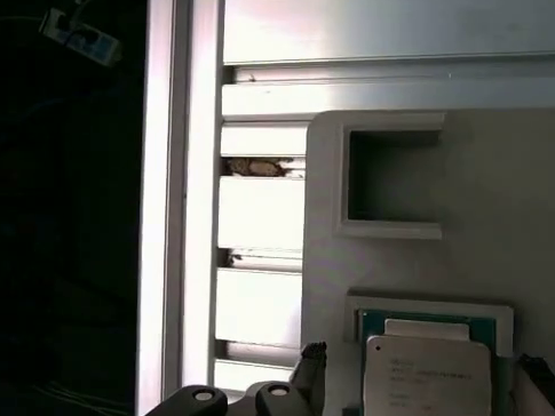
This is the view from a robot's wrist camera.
Taking depth into account, pixel (101, 112) and pixel (509, 409) are 1.10 m apart.
The depth of pixel (478, 121) is 0.17 m.
From the look of it, pixel (209, 297) is 0.20 m from the camera.
The camera is separated from pixel (554, 17) by 0.17 m.
The estimated distance from pixel (307, 397) to pixel (478, 121) is 0.12 m.
From the viewpoint, pixel (101, 112) is farther than pixel (509, 409) by approximately 0.92 m.
Between pixel (307, 397) and pixel (390, 369), the one closer to the camera is pixel (307, 397).
